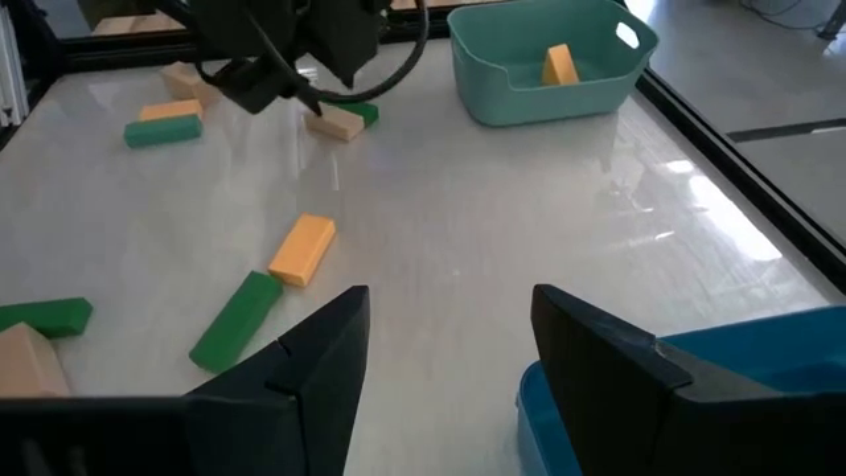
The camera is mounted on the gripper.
Query: Placing cropped thumbnails of the pale tan wooden block at <31, 369> and the orange block at <298, 257> side by side in their original left-to-right order, which would be at the right end, the pale tan wooden block at <31, 369> or the orange block at <298, 257>?
a. the pale tan wooden block b. the orange block
Result: b.
Query: After turning the printed photo 360 degrees, which side of the green block at <216, 352> is the pale tan wooden block at <31, 369> on, left or right?
a. left b. right
Result: a.
Query: If the items were numbered upward starting from the bottom of the picture, which of the orange block at <298, 257> or the green block at <216, 352> gets the smaller number?
a. the green block b. the orange block
Result: a.
